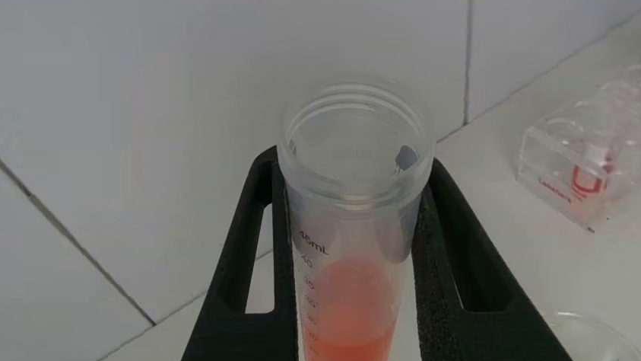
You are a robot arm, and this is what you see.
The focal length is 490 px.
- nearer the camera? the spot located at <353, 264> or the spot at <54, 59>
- The spot located at <353, 264>.
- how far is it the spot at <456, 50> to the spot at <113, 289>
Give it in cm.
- 38.6 cm.
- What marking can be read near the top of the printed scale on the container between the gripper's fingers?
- The marking reads "45mL".
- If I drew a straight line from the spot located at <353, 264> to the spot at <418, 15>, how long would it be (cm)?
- 35.5 cm.
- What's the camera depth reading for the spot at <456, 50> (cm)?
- 47.9 cm.
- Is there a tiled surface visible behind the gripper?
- Yes, a surface of pale tiles is visible behind the gripper.
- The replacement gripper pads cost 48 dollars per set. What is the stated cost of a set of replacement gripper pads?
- 48 dollars
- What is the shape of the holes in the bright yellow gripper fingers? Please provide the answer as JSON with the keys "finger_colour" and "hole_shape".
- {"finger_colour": "black, not bright yellow", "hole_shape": "roughly triangular"}
